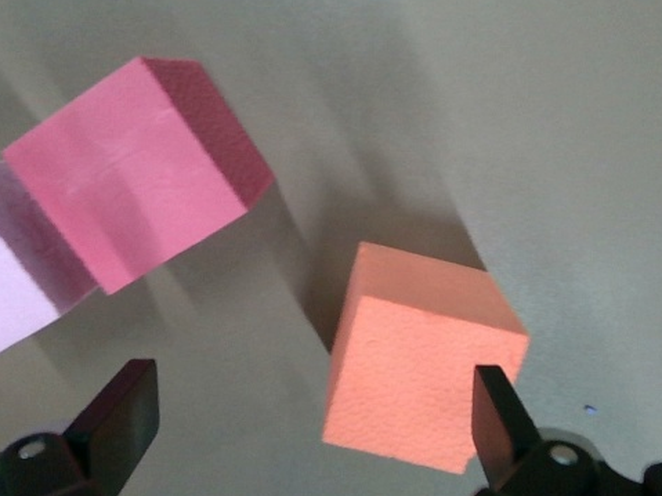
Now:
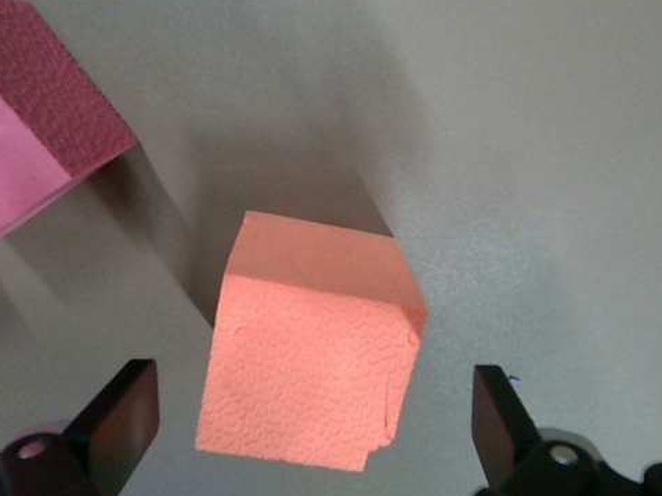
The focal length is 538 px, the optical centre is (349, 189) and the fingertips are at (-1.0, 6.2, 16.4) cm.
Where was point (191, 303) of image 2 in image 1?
[305, 317]
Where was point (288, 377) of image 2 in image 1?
[406, 386]
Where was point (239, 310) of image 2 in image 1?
[371, 326]
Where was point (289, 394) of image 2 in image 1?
[405, 400]
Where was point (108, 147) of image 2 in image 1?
[260, 183]
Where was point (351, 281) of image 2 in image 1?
[461, 307]
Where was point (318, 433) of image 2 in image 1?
[427, 436]
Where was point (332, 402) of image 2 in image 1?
[441, 411]
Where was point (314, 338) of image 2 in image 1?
[430, 354]
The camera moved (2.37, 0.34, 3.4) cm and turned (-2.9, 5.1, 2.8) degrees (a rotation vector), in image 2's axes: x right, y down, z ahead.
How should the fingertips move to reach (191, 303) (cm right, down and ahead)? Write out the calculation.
Match in image 1: (305, 317)
Lens distortion: small
Corrected for the turn = (305, 317) rotated by (2.9, -5.1, -2.8) degrees = (263, 293)
Parallax in x = 263 - 191 = 72 px
Pixels from centre = 263 - 349 = -86 px
Depth = (focal length * move right - pixels from centre * move ahead) / parallax = (538 * 2.37 - (-86) * 3.4) / 72 = (1275.06 - (-292.4)) / 72 = 1567.46 / 72 = 21.8 cm
Right of the camera = (x - centre x) * depth / focal length = (191 - 349) * 21.8 / 538 = -6.4 cm
Down from the camera = (y - centre y) * depth / focal length = (303 - 189) * 21.8 / 538 = 4.6 cm
Offset = (right, down, depth) - fingertips = (-6.4, 4.6, 21.8) - (-1.0, 6.2, 16.4) = (-5.4, -1.6, 5.4) cm
Between the fingers? no
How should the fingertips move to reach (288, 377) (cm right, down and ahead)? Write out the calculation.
Match in image 1: (406, 386)
Lens distortion: small
Corrected for the turn = (406, 386) rotated by (2.9, -5.1, -2.8) degrees = (366, 353)
Parallax in x = 366 - 288 = 78 px
Pixels from centre = 366 - 349 = 17 px
Depth = (focal length * move right - pixels from centre * move ahead) / parallax = (538 * 2.37 - 17 * 3.4) / 78 = (1275.06 - 57.8) / 78 = 1217.26 / 78 = 15.6 cm
Right of the camera = (x - centre x) * depth / focal length = (288 - 349) * 15.6 / 538 = -1.8 cm
Down from the camera = (y - centre y) * depth / focal length = (377 - 189) * 15.6 / 538 = 5.5 cm
Offset = (right, down, depth) - fingertips = (-1.8, 5.5, 15.6) - (-1.0, 6.2, 16.4) = (-0.8, -0.7, -0.8) cm
Between the fingers? yes
